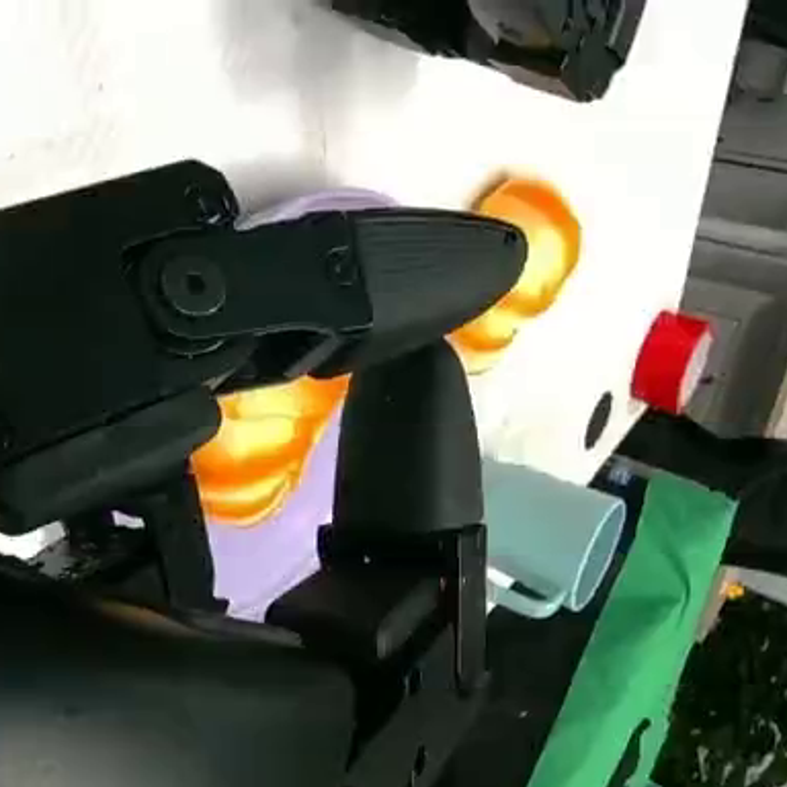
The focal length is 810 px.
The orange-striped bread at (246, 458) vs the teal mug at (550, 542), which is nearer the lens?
orange-striped bread
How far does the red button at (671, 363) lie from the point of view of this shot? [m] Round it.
0.76
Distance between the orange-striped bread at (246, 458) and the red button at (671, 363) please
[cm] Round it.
60
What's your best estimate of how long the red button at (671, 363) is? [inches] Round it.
4
